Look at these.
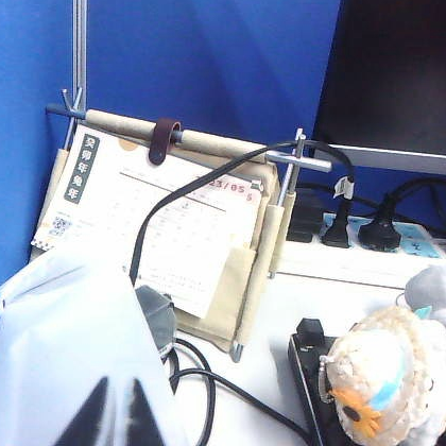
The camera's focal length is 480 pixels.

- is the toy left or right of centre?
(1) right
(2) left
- 1
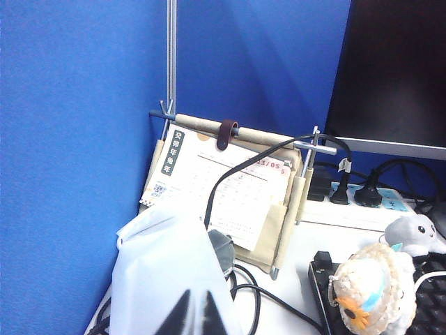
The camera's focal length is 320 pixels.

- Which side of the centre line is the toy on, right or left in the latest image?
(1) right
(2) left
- 1
